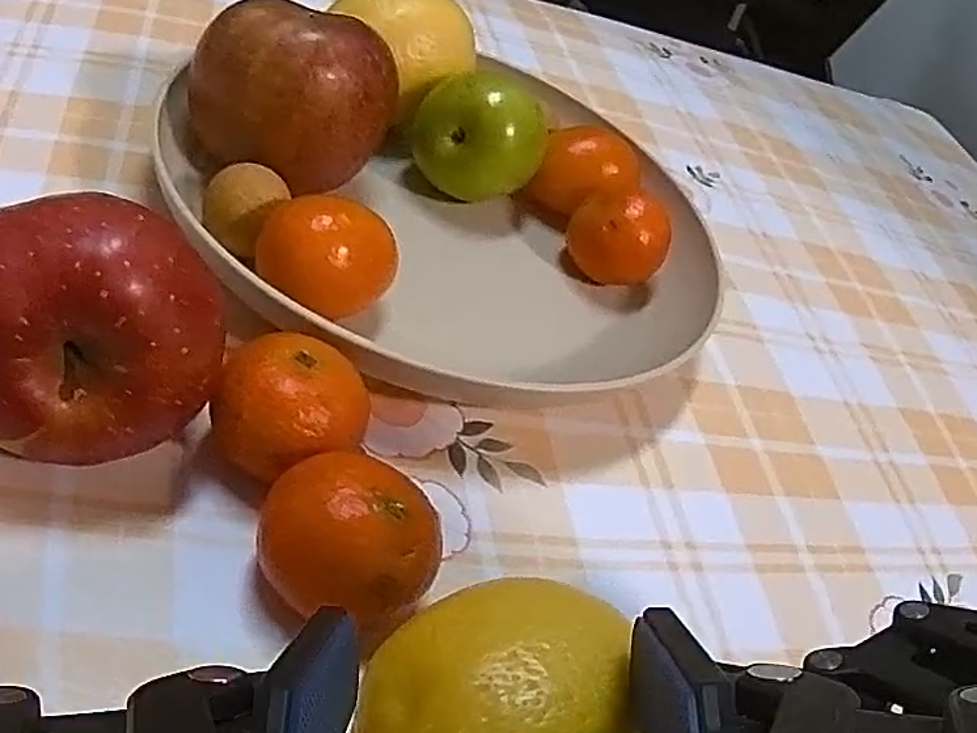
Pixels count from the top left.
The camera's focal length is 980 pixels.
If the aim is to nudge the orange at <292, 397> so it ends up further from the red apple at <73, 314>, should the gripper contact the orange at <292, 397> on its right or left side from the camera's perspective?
left
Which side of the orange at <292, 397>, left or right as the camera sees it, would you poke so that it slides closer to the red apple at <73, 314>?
right
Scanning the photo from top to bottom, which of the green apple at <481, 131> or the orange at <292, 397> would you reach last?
the orange
